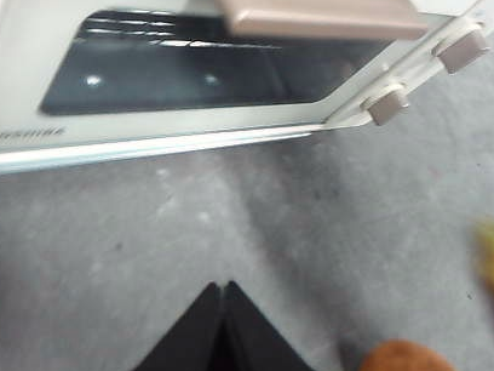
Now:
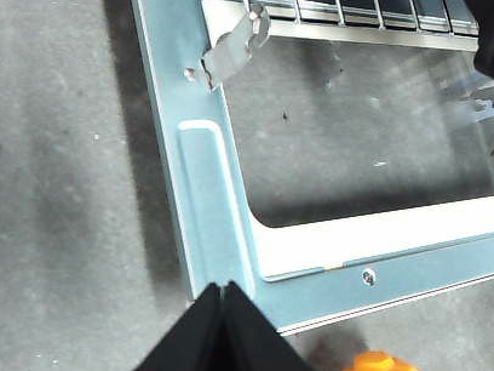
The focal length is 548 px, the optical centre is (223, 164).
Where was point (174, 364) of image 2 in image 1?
on the gripper
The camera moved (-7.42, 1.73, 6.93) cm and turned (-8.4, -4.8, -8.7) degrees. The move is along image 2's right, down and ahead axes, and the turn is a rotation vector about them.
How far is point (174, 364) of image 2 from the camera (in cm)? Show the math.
In image 1: it moves with the camera, so can't triangulate
Depth by eye ≈ 8.7 cm
